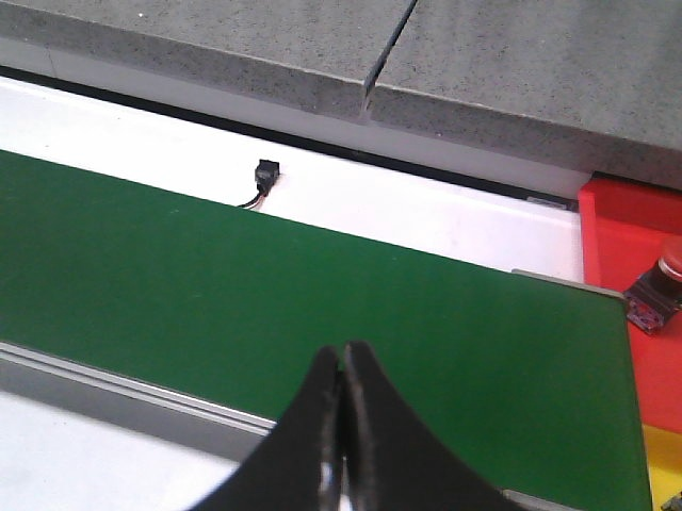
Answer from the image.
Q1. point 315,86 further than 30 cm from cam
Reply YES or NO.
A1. YES.

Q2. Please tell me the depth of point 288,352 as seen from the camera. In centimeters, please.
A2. 30.8 cm.

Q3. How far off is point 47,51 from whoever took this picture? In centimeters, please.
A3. 57.3 cm.

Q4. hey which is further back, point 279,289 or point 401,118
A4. Point 401,118.

